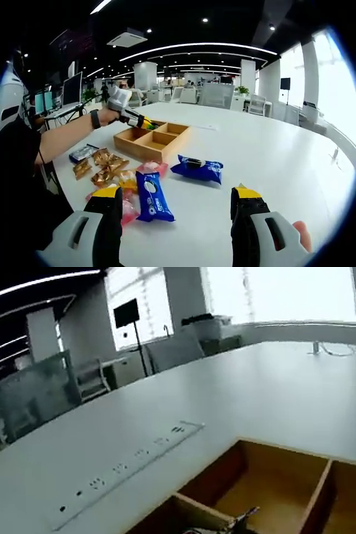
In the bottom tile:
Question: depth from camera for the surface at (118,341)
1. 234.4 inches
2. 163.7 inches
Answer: 2

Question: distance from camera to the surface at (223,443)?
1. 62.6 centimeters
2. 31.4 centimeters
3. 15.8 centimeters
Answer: 2

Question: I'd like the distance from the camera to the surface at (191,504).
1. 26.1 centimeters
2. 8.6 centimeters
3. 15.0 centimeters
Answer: 3

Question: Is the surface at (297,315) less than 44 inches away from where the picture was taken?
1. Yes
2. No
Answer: 2

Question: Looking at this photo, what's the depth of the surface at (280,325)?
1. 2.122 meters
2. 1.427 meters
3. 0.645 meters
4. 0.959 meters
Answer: 1

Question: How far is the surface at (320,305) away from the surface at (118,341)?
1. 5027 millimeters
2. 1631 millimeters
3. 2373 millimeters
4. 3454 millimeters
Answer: 4

